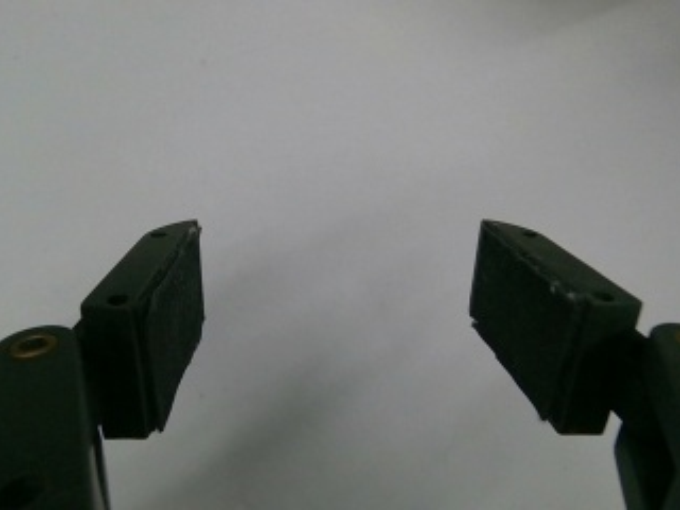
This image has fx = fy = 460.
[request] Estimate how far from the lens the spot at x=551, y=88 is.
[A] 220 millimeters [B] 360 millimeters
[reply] A
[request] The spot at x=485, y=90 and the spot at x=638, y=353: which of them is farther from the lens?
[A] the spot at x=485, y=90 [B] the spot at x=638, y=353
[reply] A
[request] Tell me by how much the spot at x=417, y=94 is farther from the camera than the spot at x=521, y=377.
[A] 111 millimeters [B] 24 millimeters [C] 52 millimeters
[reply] A
